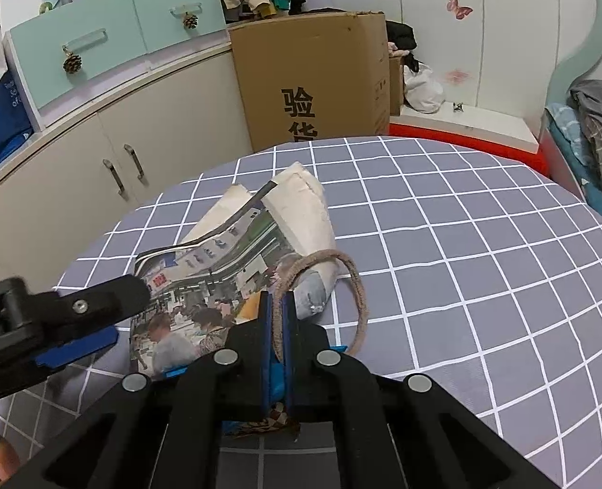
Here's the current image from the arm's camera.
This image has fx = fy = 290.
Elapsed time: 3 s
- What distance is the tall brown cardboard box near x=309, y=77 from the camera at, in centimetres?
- 77.2 cm
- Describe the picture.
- A black gripper reaches toward a bundle of printed paper with a brown cord loop on a grey surface with white grid lines, with a cardboard box and cabinets behind.
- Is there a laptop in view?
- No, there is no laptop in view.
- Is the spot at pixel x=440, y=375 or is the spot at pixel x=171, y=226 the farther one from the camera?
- the spot at pixel x=171, y=226
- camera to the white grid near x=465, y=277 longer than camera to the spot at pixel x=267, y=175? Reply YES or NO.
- NO
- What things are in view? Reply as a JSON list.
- ["black gripper", "bundle of printed paper", "brown cord loop", "grey and white checked surface", "cardboard box", "cabinets", "pine cones", "white plastic bag"]
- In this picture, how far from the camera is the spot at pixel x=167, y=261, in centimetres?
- 17.3 cm
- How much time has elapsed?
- 3 seconds
